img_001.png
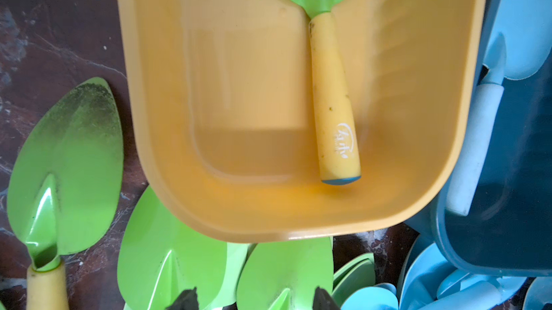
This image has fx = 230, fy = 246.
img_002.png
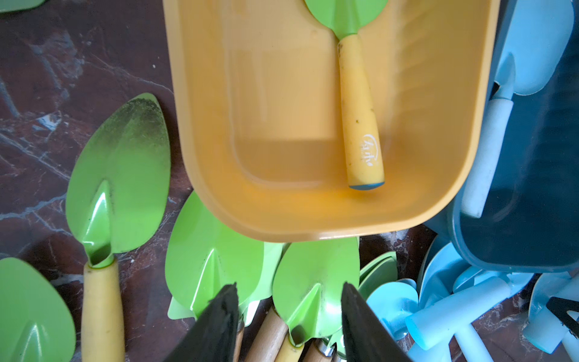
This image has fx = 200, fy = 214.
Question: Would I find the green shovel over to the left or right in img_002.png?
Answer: left

